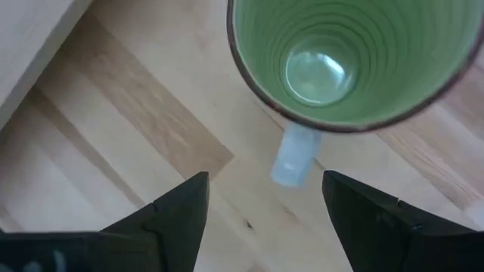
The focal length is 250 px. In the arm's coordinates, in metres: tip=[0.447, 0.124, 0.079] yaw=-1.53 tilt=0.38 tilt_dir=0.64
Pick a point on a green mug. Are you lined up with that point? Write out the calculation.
Green mug: at (349, 63)
Where the gripper would land: (269, 174)
Error right in the image: about 0.049 m
Error up in the image: about 0.069 m
Image right, in the arm's axes = (cos(yaw), sin(yaw)) = (cos(-1.53), sin(-1.53)) = (0.041, -0.999)
Image up, in the arm's axes = (-sin(yaw), cos(yaw)) = (0.999, 0.041)
Move = error right * image right + error up * image up = 0.049 * (0.041, -0.999) + 0.069 * (0.999, 0.041) = (0.071, -0.046) m
Target = tip + move = (0.447, 0.124) + (0.071, -0.046) = (0.518, 0.078) m
Length of the move = sqrt(0.071^2 + (-0.046)^2) = 0.085 m
Lined up (within 0.02 m)? 0.085 >= 0.02, so no
